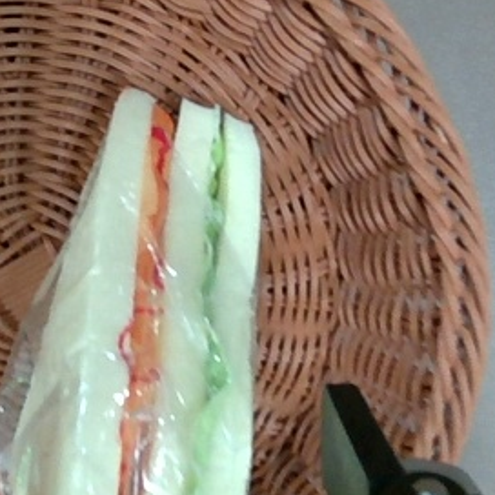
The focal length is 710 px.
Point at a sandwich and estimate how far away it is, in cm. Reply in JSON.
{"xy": [131, 446], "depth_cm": 16.1}
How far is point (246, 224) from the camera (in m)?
0.21
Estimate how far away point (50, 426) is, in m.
0.17
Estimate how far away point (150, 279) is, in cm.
18.5
